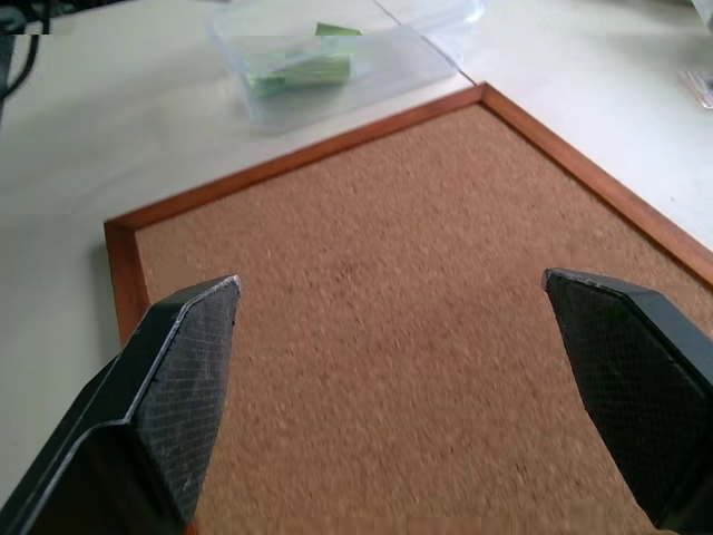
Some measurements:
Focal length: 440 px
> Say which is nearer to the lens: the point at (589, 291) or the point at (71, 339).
point at (589, 291)
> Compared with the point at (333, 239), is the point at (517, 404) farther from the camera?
nope
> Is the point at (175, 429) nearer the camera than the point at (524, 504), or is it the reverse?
point at (175, 429)
